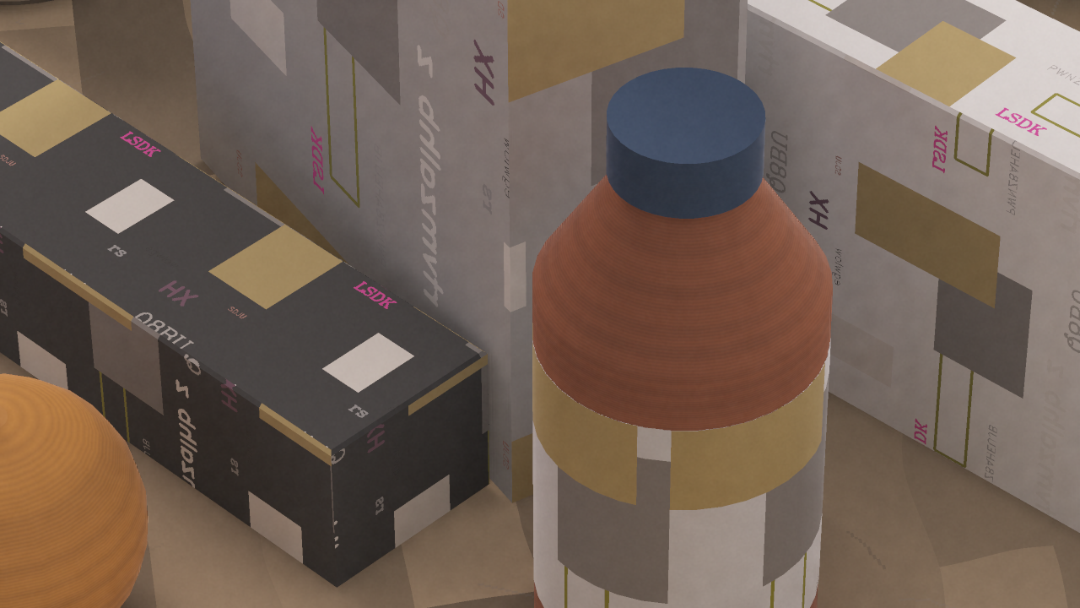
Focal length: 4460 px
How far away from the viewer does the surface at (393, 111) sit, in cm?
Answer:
93.6 cm
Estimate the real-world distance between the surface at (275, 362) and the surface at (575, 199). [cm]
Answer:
7.4 cm
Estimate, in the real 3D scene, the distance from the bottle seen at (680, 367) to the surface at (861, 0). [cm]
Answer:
12.7 cm
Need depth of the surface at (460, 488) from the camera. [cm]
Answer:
95.0 cm
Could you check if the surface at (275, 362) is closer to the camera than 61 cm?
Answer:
Nope
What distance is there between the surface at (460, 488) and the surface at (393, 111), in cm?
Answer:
8.2 cm
